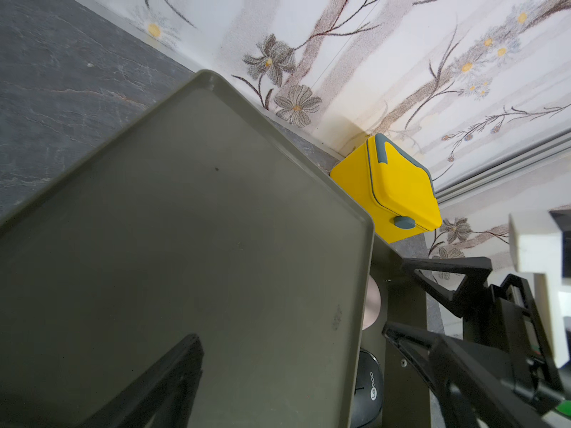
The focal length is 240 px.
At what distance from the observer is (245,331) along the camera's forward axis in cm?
14.4

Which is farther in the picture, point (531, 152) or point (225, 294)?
point (531, 152)

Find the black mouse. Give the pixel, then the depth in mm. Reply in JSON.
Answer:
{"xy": [367, 389], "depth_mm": 211}

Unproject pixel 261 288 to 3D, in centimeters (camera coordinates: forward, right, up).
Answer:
(15.8, -1.5, -4.5)

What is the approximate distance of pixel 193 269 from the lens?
141 millimetres

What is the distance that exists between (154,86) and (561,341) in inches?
21.05

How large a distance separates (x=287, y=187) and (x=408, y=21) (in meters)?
0.427

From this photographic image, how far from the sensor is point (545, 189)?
1.902 feet

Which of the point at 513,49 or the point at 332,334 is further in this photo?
the point at 513,49

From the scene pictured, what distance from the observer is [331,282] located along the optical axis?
7.42 inches

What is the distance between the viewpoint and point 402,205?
0.433m

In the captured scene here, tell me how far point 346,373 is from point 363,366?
0.203 feet

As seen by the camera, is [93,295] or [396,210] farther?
[396,210]

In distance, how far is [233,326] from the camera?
141 millimetres

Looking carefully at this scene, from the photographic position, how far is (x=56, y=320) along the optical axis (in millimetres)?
108

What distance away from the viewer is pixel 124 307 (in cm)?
12.0

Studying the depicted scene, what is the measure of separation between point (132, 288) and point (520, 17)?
0.664m

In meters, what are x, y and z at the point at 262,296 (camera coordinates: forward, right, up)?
(0.156, -0.014, -0.049)
